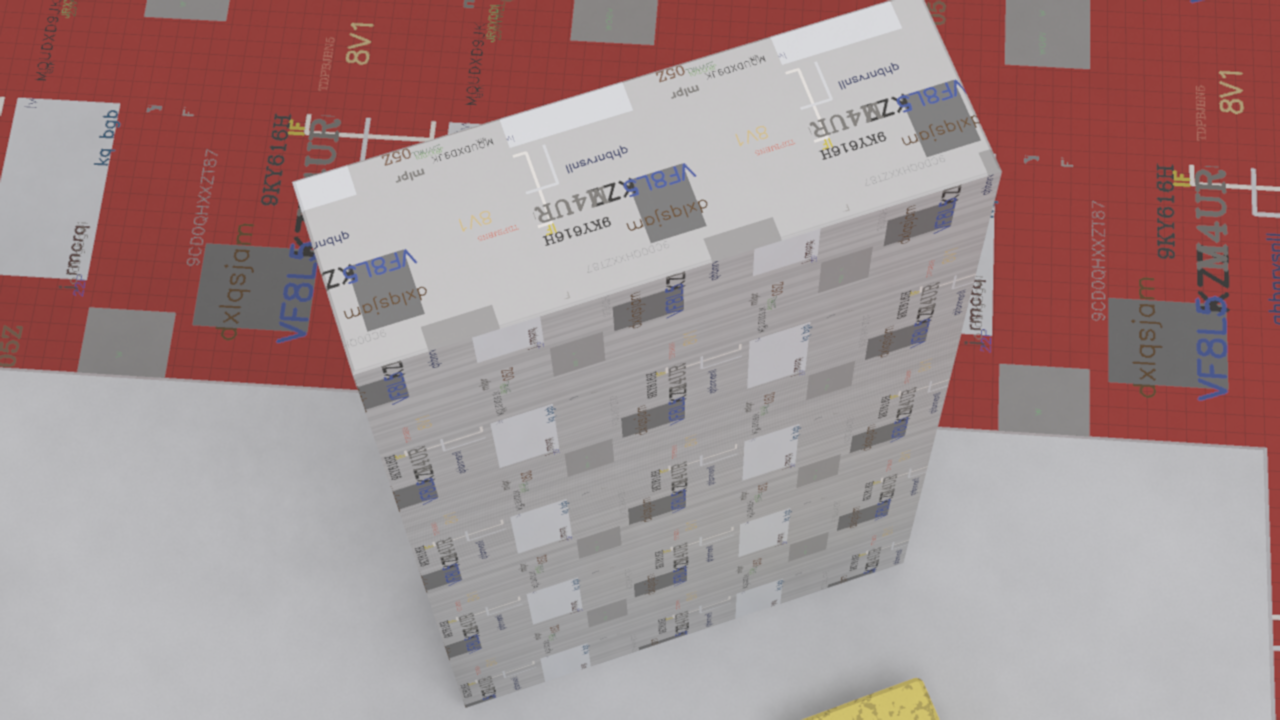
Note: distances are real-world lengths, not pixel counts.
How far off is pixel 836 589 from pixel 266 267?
1.07 metres

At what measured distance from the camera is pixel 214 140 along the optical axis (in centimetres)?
194.1

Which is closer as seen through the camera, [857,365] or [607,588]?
[857,365]

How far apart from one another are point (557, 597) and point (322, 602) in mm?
138

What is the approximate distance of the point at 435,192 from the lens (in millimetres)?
619

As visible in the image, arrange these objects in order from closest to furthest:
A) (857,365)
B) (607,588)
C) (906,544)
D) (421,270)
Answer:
1. (421,270)
2. (857,365)
3. (607,588)
4. (906,544)

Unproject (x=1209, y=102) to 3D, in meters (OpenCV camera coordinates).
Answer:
(0.468, -0.212, 1.935)

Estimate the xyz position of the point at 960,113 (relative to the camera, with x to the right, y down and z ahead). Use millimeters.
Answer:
(85, -65, 625)

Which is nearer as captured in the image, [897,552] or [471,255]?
[471,255]

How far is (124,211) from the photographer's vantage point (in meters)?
1.92

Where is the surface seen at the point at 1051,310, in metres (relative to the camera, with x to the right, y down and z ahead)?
(0.326, -0.039, 1.863)

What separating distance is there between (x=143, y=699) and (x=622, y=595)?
0.20 meters

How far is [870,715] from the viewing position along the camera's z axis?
0.86 m

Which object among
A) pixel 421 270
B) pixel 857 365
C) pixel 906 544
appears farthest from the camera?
pixel 906 544

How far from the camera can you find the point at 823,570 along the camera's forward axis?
0.89m

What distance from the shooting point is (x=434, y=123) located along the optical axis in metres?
1.94

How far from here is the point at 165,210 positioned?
191.6cm

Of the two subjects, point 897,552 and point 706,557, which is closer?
point 706,557

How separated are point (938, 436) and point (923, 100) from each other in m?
0.33

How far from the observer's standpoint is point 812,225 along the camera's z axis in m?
0.61

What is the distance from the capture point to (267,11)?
1990mm

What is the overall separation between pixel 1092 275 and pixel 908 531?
1039 millimetres

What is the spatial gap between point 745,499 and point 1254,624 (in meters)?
0.24
